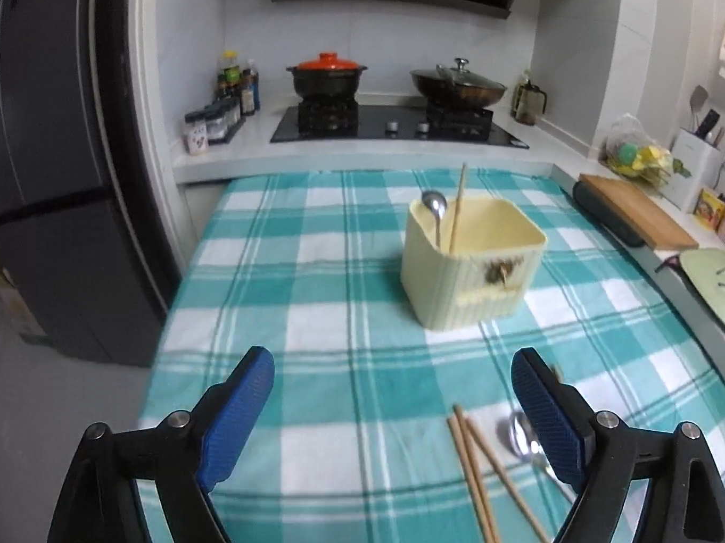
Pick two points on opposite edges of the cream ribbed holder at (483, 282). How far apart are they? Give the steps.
Actual size ≈ 17.3 cm
Edges: (470, 197), (477, 322)
Apparent size = sqrt((477 - 470)^2 + (322 - 197)^2) = 125 px
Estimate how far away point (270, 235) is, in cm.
54.6
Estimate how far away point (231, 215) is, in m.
0.590
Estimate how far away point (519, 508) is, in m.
0.233
